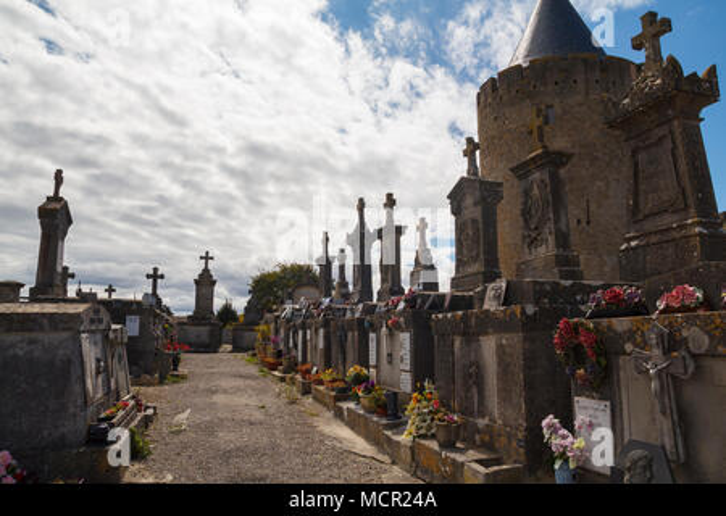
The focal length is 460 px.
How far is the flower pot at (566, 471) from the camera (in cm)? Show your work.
Opposite edges: (565, 459), (565, 484)
Physical span ≈ 21.4 cm
Apparent span = 484 − 459 = 25 px
Distance = focal length × physical span / apparent span = 460 × 21.4 / 25 = 393.8 cm
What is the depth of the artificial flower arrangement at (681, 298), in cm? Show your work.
Opposite edges: (656, 302), (705, 299)
Physical span ≈ 37.6 cm
Apparent span = √((705 − 656)² + (302 − 299)²) = 49 px
Distance = focal length × physical span / apparent span = 460 × 37.6 / 49 = 353.0 cm
